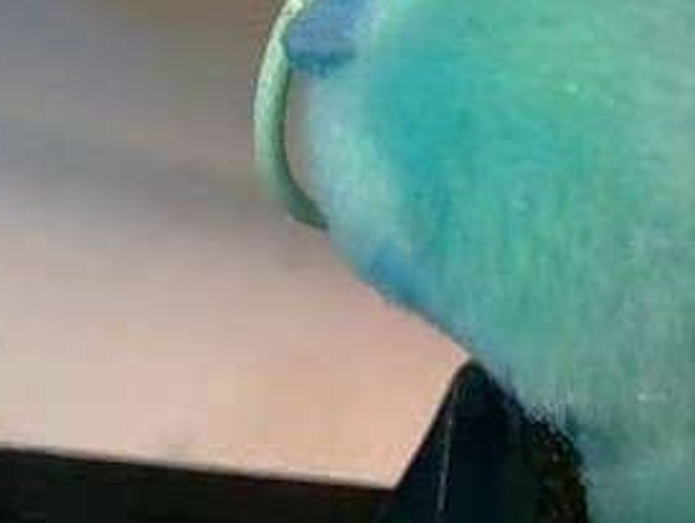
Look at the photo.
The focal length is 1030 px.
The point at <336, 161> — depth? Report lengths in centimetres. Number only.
8.0
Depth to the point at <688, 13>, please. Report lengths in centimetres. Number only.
6.9
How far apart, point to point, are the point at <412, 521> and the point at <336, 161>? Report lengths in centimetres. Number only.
2.8
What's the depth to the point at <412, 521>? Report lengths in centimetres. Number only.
6.9
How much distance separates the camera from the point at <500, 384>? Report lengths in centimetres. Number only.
7.3
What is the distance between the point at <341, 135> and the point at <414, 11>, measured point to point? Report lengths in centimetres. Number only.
1.1
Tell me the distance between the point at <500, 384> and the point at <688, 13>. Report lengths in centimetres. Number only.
3.0
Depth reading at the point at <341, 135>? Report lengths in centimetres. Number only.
8.0
